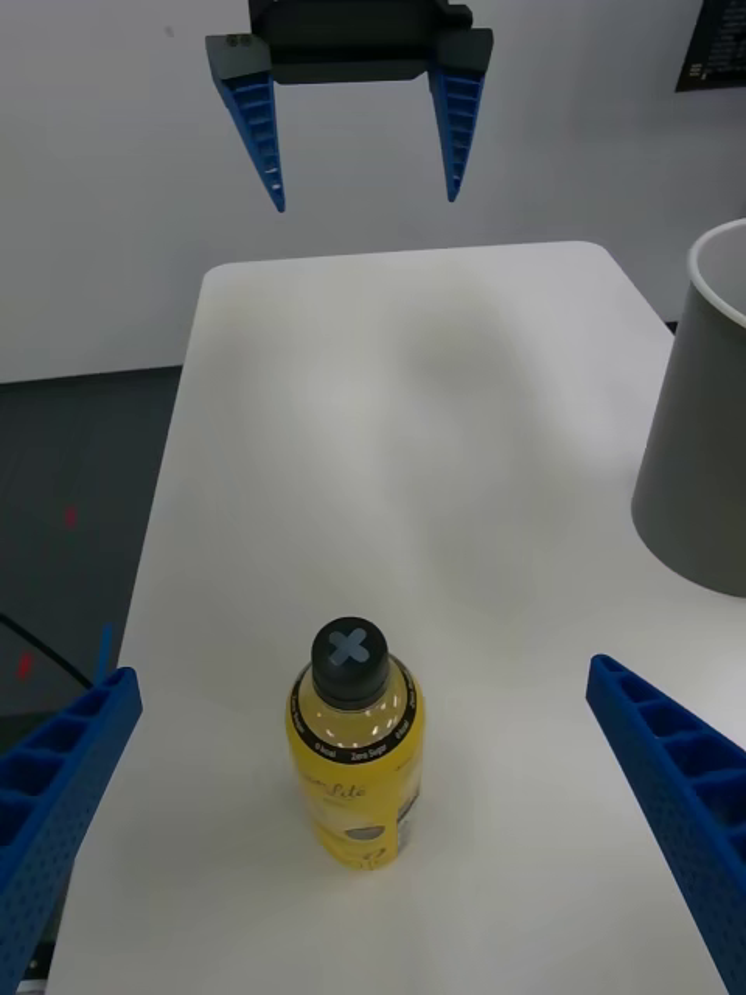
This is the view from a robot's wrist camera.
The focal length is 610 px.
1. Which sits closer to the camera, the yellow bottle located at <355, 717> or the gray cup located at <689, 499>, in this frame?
The yellow bottle is nearer the lens.
